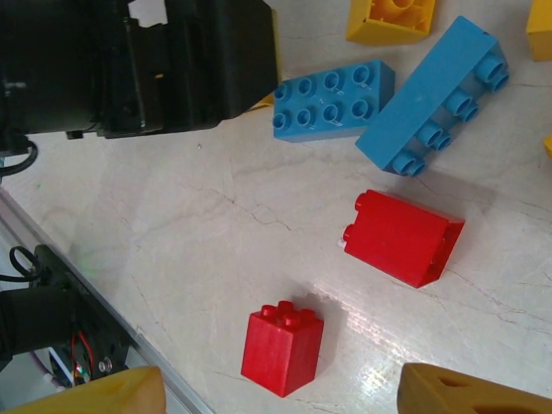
Q1. lateral delta fingertips to the sloped red brick at (402, 235)
Tell me briefly.
A1. I'd say 5.4 centimeters to the right.

Q2. Determine the axial distance between the fingertips and the sloped red brick at (402, 235). Tell me briefly.
A2. 8.4 centimeters from the fingertips.

Q3. After a 20 centimeters push forward along its pointing axis, is the end effector still shy of the upright red brick at (281, 347)? Return a boolean.
A3. false

